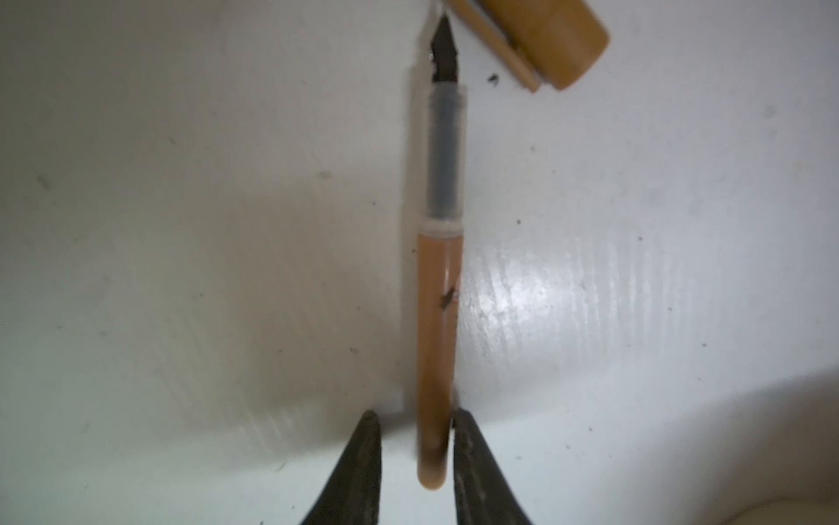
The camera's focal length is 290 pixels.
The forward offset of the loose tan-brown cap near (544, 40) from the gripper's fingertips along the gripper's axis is 0.5 inches.
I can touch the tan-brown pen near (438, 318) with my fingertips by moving 0.2 inches to the right, 1.5 inches up and 0.1 inches forward.
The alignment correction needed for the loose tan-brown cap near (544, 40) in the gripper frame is 1.1 inches to the right and 3.9 inches up.
